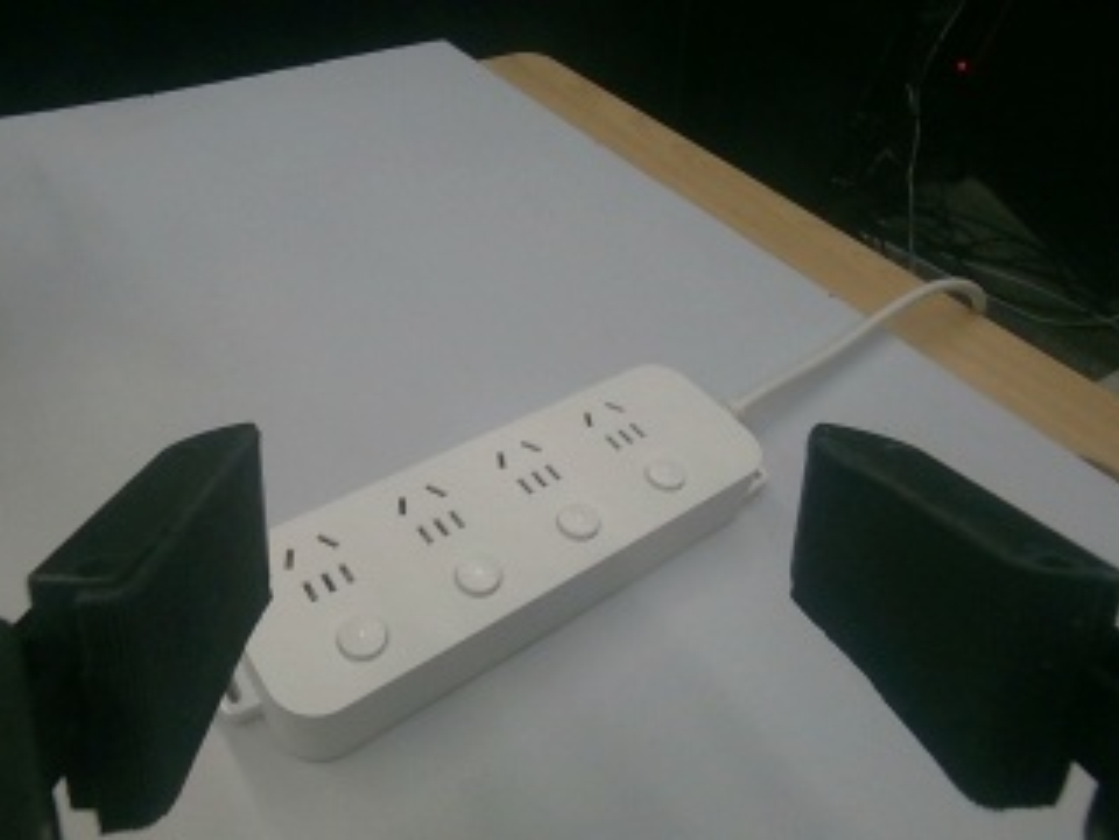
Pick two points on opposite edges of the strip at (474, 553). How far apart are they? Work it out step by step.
Physical span ≈ 7.2 cm
Opposite edges: (419, 462), (528, 641)
Apparent span = √((528 − 419)² + (641 − 462)²) = 210 px
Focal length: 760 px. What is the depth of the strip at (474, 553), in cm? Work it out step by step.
Distance = focal length × physical span ÷ apparent span = 760 × 7.2 ÷ 210 = 26.1 cm
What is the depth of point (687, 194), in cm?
52.3
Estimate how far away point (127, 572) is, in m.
0.063
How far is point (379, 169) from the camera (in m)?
0.480
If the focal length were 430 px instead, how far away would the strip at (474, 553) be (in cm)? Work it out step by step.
Distance = focal length × physical span ÷ apparent span = 430 × 7.2 ÷ 210 = 14.7 cm
